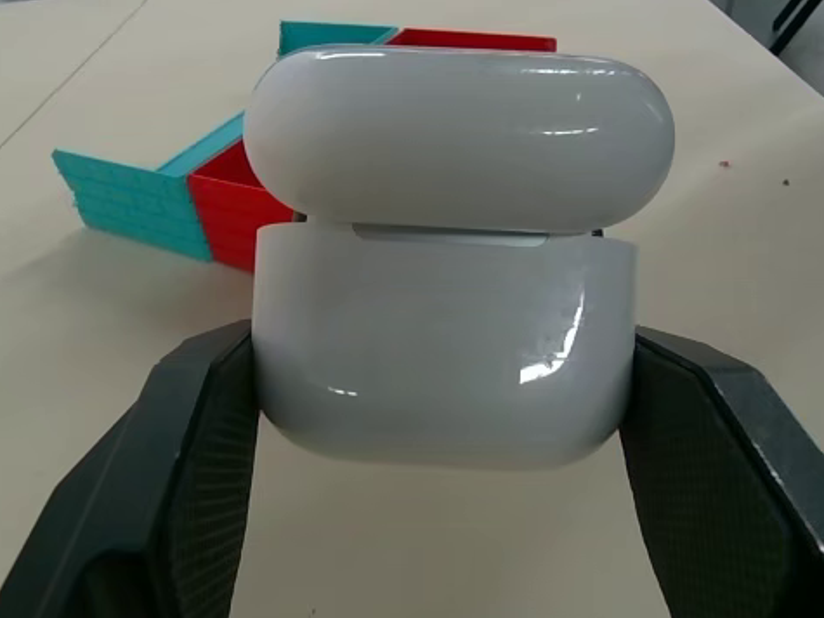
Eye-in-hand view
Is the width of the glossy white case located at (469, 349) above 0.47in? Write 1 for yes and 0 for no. 1
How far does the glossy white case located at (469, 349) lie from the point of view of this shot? About 9cm.
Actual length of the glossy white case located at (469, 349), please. About 5cm.
